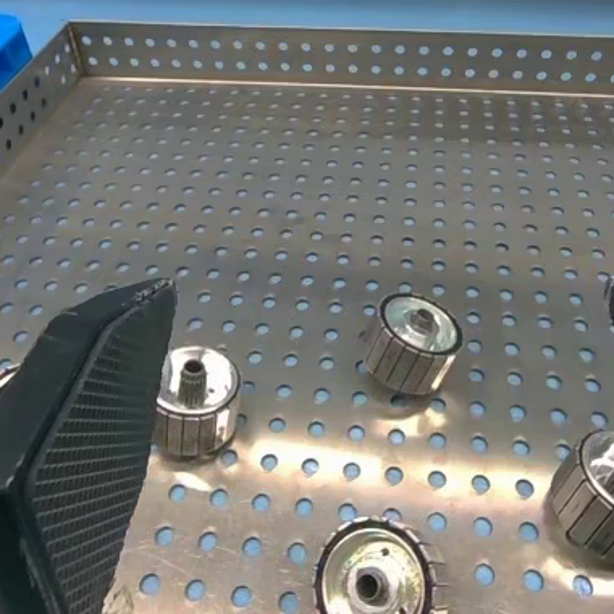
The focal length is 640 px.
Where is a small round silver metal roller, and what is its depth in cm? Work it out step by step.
Pixel: (199, 396)
Edges: (193, 455), (201, 347)
Size in the image = √((201 − 193)² + (455 − 347)²) = 108 px
Real size ≈ 3.9 cm
Depth = focal length × real size / size in the image = 640 × 3.9 / 108 = 23.1 cm
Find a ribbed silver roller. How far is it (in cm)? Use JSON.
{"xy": [611, 508], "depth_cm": 19.4}
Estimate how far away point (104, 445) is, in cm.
7.3
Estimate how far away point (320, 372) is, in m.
0.265
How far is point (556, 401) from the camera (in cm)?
25.3
